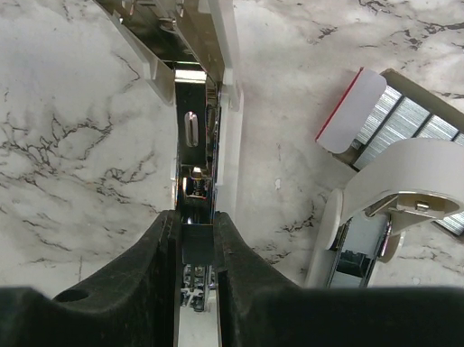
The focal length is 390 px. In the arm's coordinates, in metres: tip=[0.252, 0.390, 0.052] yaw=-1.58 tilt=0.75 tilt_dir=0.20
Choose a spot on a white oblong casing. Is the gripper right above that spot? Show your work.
White oblong casing: at (421, 166)
Going straight down, the gripper lands at: (198, 219)
Gap right in the image ≈ 0.067 m
Gap up in the image ≈ 0.027 m
Image right, in the arm's axes = (cos(yaw), sin(yaw)) = (cos(-1.58), sin(-1.58)) = (-0.009, -1.000)
Image up, in the arm's axes = (-sin(yaw), cos(yaw)) = (1.000, -0.009)
Move = gap right · image right + gap up · image up = 0.067 · (-0.009, -1.000) + 0.027 · (1.000, -0.009) = (0.026, -0.067) m
New position = tip + move = (0.252, 0.390) + (0.026, -0.067) = (0.278, 0.323) m
Length of the move = √(0.026² + (-0.067)²) = 0.072 m
Lined up (within 0.02 m)? 0.072 ≥ 0.02, so no
